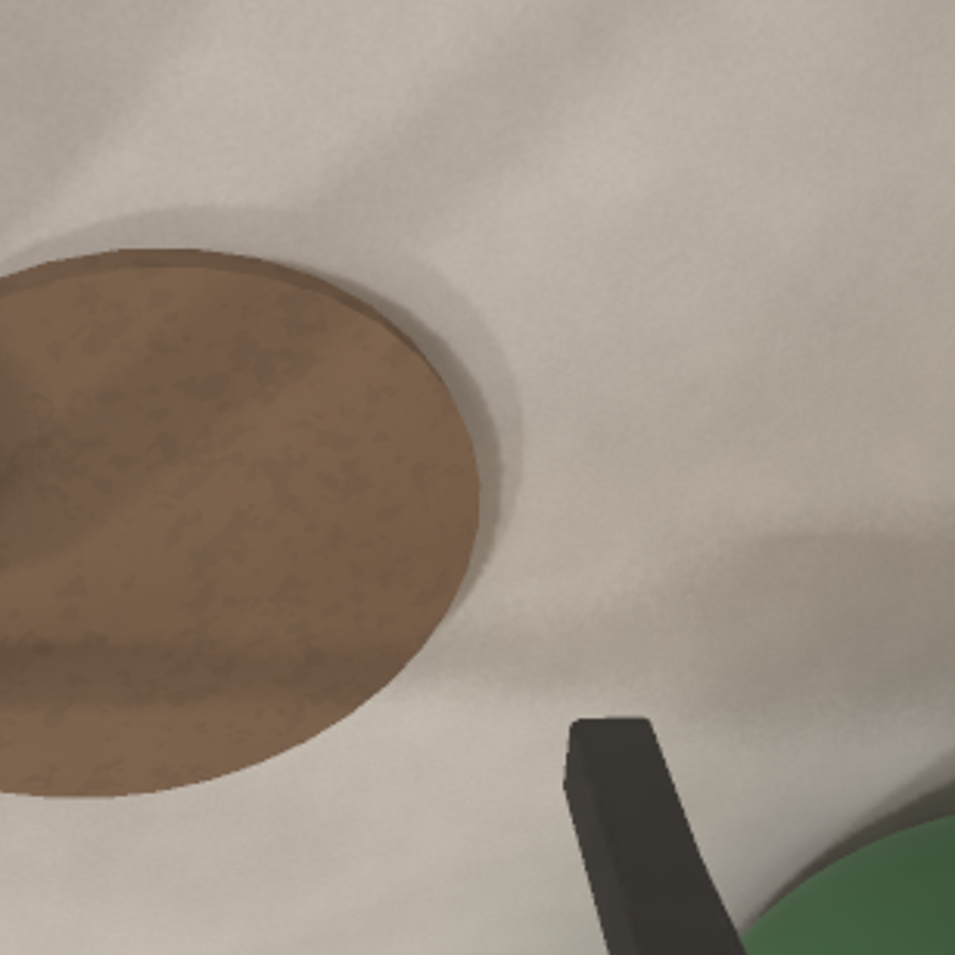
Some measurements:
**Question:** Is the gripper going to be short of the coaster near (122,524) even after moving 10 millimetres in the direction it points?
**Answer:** Yep.

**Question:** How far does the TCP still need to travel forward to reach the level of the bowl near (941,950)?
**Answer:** ~25 millimetres.

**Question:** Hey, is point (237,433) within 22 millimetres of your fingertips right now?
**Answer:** Nope.

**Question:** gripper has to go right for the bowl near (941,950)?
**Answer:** Yep.

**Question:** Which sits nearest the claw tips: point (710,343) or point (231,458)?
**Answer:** Point (231,458).

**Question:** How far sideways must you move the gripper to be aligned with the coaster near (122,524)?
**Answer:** Left 10 millimetres.

